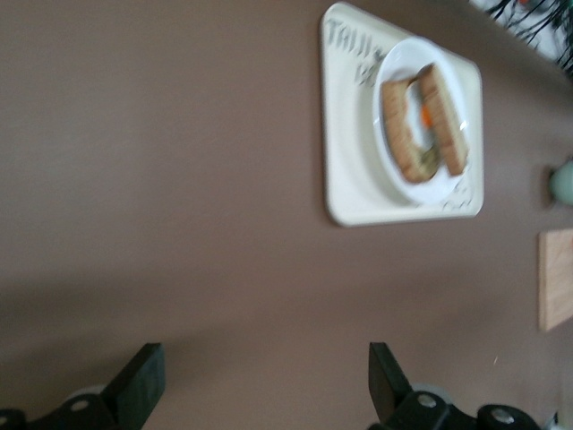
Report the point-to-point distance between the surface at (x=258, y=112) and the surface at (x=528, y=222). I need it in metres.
0.728 m
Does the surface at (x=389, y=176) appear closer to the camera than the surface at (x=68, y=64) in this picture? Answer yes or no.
no
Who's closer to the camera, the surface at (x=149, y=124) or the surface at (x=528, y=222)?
the surface at (x=149, y=124)
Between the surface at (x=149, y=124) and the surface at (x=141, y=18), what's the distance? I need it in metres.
0.088 m
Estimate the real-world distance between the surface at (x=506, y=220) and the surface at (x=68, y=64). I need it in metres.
0.769 m
